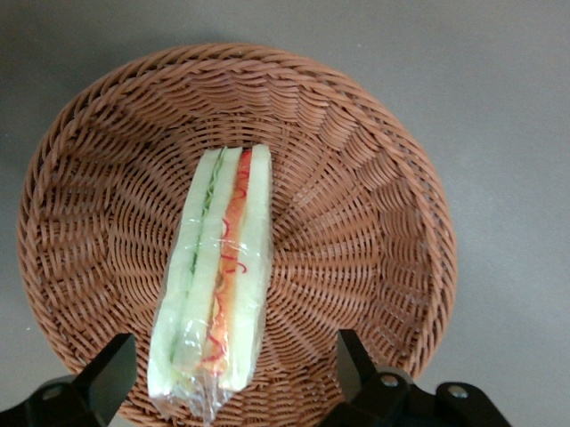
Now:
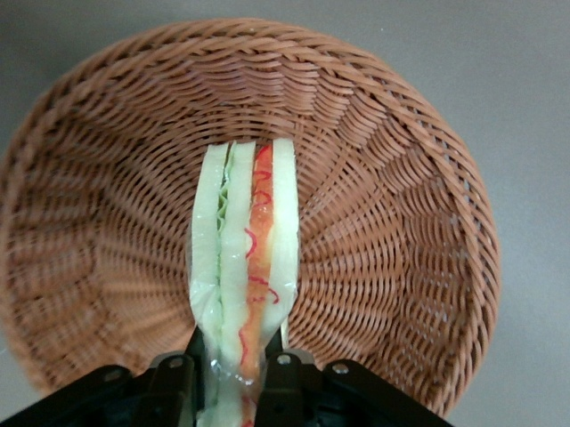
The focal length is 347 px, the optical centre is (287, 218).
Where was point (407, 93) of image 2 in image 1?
[374, 107]
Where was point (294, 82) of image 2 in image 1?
[278, 95]
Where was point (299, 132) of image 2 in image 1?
[285, 137]
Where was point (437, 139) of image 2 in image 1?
[401, 145]
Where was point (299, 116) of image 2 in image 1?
[286, 123]
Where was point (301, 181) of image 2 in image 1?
[286, 179]
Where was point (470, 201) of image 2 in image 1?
[430, 199]
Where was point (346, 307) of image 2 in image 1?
[328, 290]
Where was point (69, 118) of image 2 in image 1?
[86, 127]
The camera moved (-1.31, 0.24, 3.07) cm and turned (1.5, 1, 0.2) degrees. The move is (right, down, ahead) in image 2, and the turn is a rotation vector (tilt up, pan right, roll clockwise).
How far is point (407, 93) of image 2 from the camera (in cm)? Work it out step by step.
Match in image 1: (374, 107)
Lens distortion: small
Corrected for the turn = (374, 107) rotated by (-1.5, -1, -0.2) degrees = (367, 117)
Disparity in x = 367 - 407 = -40 px
Pixels from centre = 367 - 287 = 80 px
Depth = (focal length * move right - pixels from centre * move ahead) / disparity = (347 * (-1.31) - 80 * 3.07) / (-40) = (-454.57 - 245.6) / (-40) = -700.17 / (-40) = 17.5 cm
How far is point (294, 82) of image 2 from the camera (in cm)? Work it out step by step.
Match in image 1: (278, 95)
Lens distortion: small
Corrected for the turn = (278, 95) rotated by (-1.5, -1, -0.2) degrees = (272, 105)
Disparity in y = 105 - 82 = 23 px
Pixels from centre = 105 - 218 = -113 px
Depth = (focal length * move down - pixels from centre * move ahead) / disparity = (347 * 0.24 - (-113) * 3.07) / 23 = (83.28 - (-346.91)) / 23 = 430.19 / 23 = 18.7 cm
